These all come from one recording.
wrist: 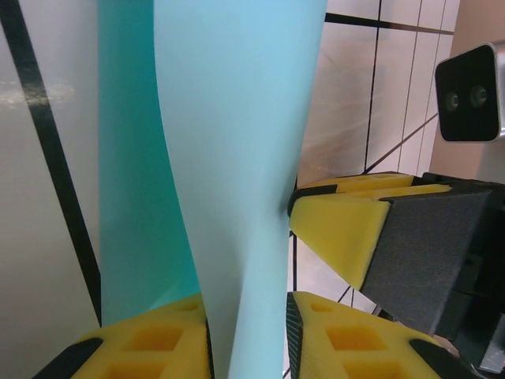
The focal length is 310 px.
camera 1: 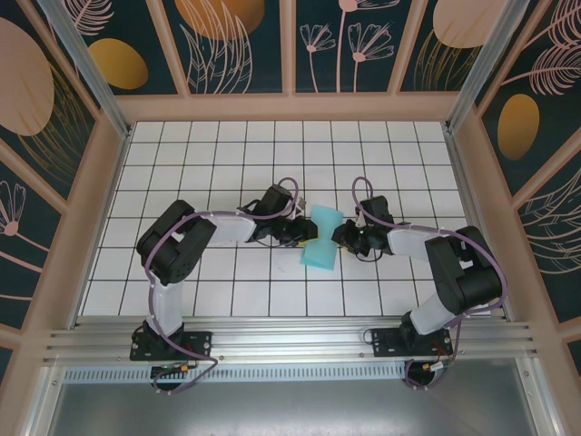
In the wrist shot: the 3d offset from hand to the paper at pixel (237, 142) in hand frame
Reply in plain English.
0.6 centimeters left, 4.4 centimeters up and 2.1 centimeters forward in the gripper frame.
